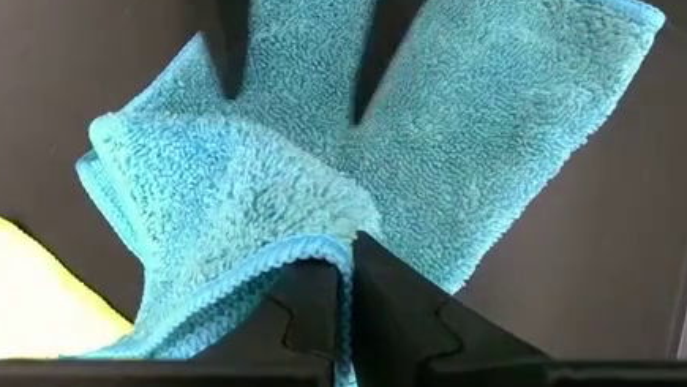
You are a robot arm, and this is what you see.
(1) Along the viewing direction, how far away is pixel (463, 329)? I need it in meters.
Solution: ~0.067 meters.
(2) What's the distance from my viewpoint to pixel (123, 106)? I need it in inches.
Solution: ~8.2 inches.
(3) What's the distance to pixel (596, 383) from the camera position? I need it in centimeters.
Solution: ~3.8 centimeters.
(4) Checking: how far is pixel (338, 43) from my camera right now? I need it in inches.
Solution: ~7.8 inches.
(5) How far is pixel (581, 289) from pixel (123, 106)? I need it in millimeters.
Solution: ~195 millimeters.
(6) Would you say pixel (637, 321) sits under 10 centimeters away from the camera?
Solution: No.
